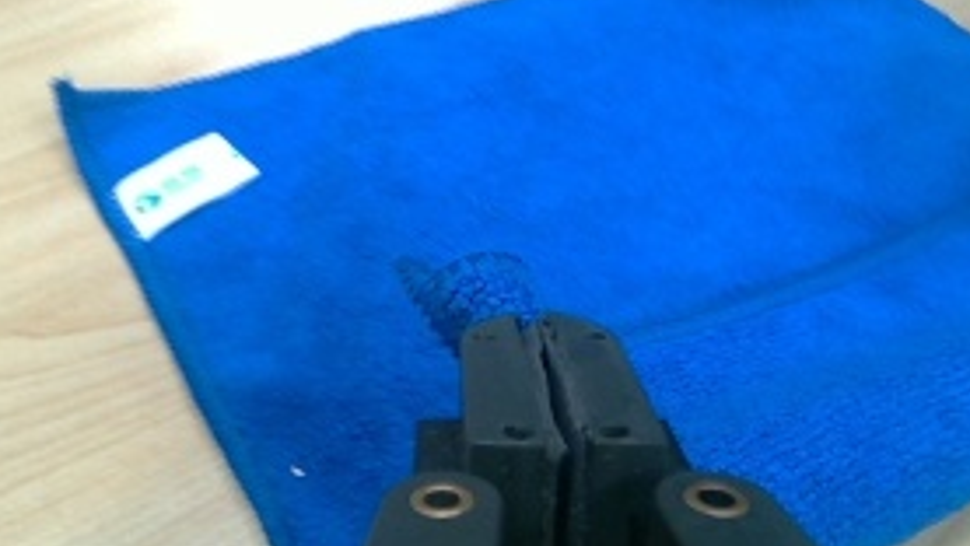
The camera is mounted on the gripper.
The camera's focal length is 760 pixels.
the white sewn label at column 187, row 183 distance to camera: 8 in
